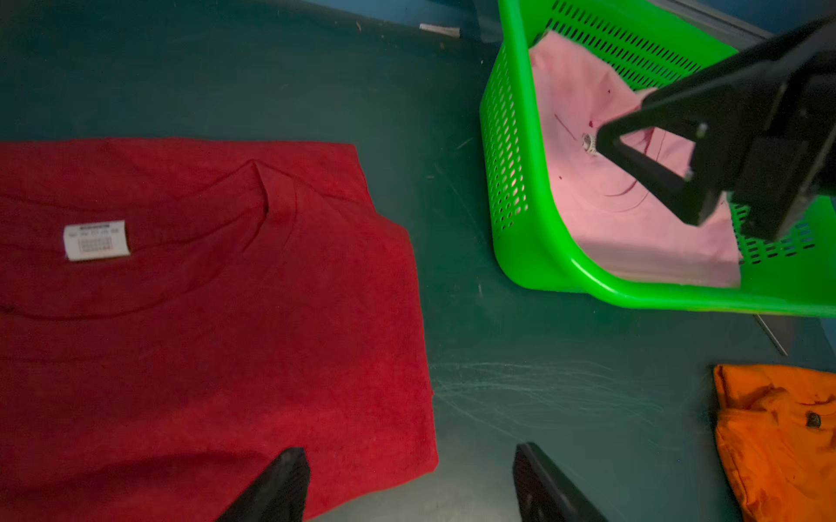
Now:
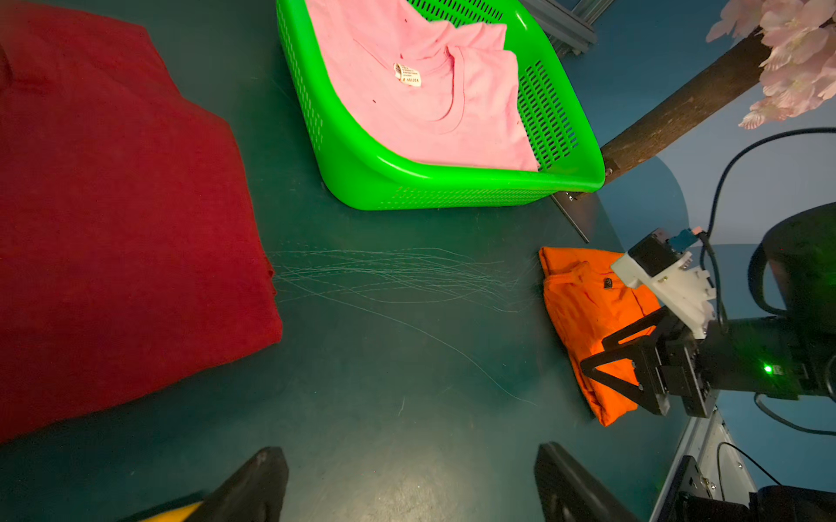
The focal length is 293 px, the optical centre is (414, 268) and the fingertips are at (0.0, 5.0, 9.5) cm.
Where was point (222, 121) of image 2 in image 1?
[405, 232]
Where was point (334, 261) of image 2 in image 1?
[483, 376]
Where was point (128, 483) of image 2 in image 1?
out of view
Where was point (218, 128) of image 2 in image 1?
[402, 242]
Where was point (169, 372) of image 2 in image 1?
[347, 495]
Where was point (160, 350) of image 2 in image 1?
[342, 477]
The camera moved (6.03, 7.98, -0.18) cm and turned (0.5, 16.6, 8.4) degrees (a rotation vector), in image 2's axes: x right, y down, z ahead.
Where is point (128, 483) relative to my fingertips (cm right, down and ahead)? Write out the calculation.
Match in image 1: out of view, so can't triangulate
Depth ≈ 14.1 cm
Right of the camera ≈ -13.9 cm
Down from the camera ≈ 9.8 cm
From the fingertips = (right, down, depth) − fingertips = (-13.9, 9.8, 14.1) − (0.0, 5.0, 9.5) = (-13.9, 4.8, 4.6) cm
If I closed now, would that point be between the fingertips? no
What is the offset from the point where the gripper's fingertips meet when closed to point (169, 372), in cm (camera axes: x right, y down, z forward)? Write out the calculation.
Match in image 1: (347, 495)
Lens distortion: small
With the camera's turn undone = (347, 495) rotated by (-0.5, -16.6, -8.4) degrees = (288, 537)
Parallax in y = 537 − 372 = 165 px
Pixels from centre = 537 − 268 = 269 px
Depth = (focal length × move down − pixels from centre × move ahead) ÷ parallax = (293 × 7.98 − 269 × (-0.18)) ÷ 165 = (2338.14 − (-48.42)) ÷ 165 = 2386.56 ÷ 165 = 14.5 cm
Right of the camera ≈ -12.2 cm
Down from the camera ≈ 4.8 cm
From the fingertips = (right, down, depth) − fingertips = (-12.2, 4.8, 14.5) − (0.0, 5.0, 9.5) = (-12.2, -0.2, 5.0) cm
If I closed now, would that point be between the fingertips? no
